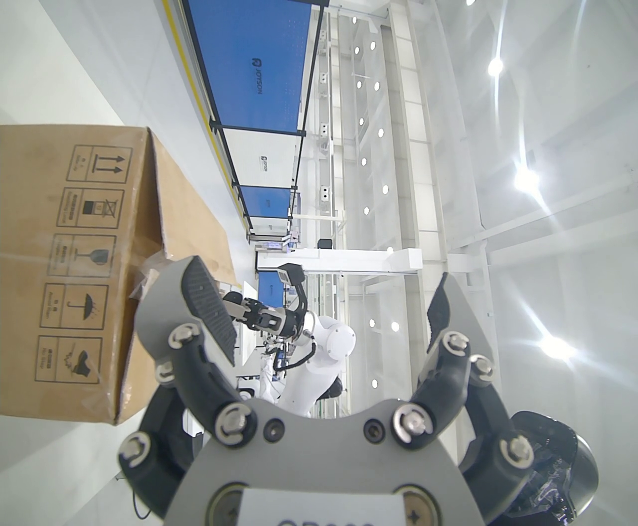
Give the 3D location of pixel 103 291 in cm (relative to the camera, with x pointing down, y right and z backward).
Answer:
(2.1, -16.4, -16.8)

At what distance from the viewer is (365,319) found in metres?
6.77

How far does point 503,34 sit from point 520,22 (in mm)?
318

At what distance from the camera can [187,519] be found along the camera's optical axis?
0.138 feet

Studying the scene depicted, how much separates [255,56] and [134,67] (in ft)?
3.95

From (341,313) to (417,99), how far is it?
18.492 feet

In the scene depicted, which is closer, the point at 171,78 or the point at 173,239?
the point at 173,239

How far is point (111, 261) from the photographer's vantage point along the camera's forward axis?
0.566ft

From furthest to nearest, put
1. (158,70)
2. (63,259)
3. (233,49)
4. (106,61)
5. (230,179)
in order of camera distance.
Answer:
(230,179) > (233,49) > (158,70) > (106,61) > (63,259)

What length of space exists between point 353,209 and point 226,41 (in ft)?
18.25

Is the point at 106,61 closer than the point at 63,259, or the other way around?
the point at 63,259

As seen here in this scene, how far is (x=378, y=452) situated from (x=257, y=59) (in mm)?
2932

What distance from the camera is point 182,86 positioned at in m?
2.00

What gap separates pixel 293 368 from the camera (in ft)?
1.64

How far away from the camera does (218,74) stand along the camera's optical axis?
2274 millimetres

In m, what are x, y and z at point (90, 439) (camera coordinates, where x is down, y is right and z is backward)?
(0.258, -0.344, -0.316)

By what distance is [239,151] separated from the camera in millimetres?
3440

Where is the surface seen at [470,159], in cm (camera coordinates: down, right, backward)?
(-194.2, 271.1, -436.8)

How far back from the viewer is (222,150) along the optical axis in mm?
3354

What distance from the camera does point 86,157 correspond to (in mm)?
181

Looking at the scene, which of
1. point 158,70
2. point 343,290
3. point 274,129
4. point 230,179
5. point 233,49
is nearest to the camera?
point 158,70

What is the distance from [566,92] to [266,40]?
3.82 metres

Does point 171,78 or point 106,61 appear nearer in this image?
point 106,61
